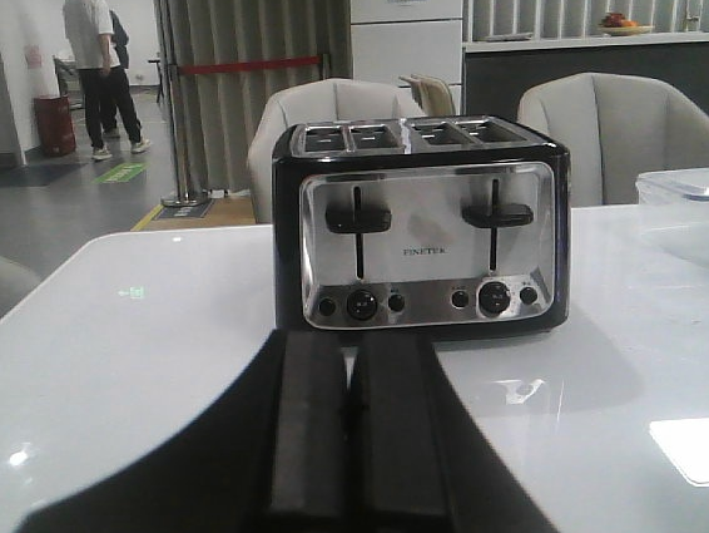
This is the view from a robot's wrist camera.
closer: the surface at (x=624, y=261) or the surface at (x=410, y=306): surface at (x=410, y=306)
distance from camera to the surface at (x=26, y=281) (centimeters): 76.0
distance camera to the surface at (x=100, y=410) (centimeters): 49.0
